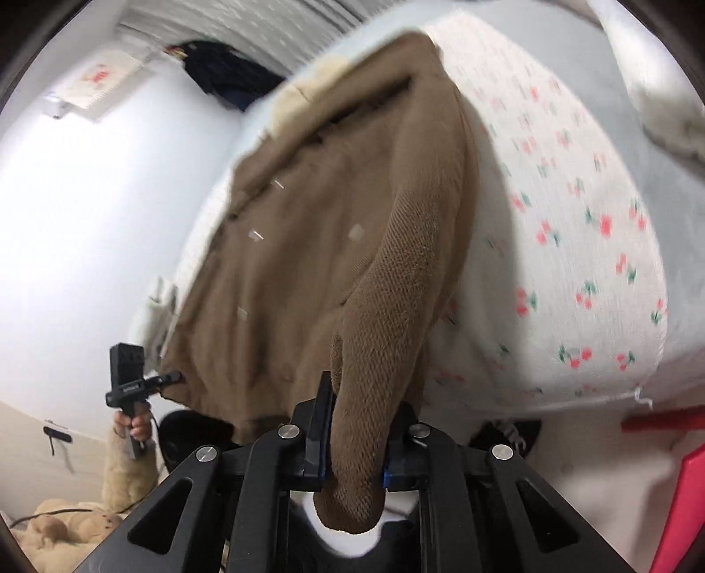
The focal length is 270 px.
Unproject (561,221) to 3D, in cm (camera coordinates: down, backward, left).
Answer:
(-5.2, -11.9, -12.1)

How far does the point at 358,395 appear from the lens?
82 millimetres

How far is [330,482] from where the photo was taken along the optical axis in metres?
0.075

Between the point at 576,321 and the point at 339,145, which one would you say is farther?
the point at 339,145

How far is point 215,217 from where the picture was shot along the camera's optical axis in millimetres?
719

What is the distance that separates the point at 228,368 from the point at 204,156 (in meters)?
2.162

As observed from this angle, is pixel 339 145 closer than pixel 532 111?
No

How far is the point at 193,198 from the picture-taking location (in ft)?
5.171

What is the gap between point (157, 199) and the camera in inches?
53.91

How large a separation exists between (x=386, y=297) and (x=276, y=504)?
0.071 meters

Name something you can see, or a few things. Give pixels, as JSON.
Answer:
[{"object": "bed", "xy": [586, 229]}]

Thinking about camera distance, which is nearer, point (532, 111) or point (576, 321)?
point (576, 321)

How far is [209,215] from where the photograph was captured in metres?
0.822

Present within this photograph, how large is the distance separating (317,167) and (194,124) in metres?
2.312

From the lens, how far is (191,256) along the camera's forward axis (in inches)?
31.62

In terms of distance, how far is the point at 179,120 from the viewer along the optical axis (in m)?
1.468

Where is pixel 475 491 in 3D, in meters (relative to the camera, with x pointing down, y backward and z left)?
(0.055, -0.063, -0.037)

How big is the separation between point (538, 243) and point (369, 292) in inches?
4.38
